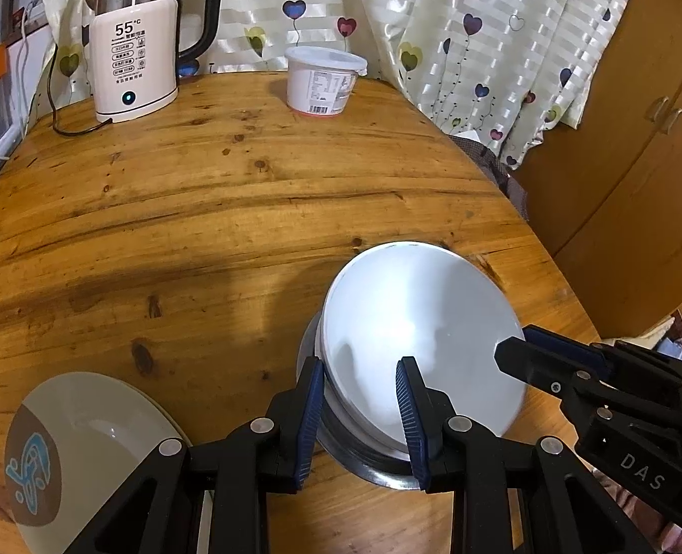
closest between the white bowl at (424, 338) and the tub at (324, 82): white bowl
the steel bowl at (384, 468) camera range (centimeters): 12.6
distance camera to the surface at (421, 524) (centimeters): 14.2
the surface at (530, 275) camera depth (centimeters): 30.0
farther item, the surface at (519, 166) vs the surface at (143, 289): surface at (519, 166)
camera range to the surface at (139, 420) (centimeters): 12.3
